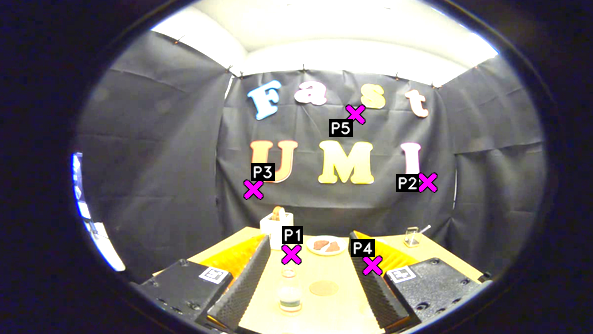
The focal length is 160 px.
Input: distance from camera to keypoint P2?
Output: 0.776 m
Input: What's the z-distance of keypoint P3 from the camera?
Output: 1.010 m
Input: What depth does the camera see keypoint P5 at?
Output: 0.924 m
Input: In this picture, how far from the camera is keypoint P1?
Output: 0.608 m
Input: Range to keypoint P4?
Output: 0.079 m
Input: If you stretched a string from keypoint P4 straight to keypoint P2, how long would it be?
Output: 1.041 m
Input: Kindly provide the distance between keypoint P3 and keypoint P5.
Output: 0.846 m
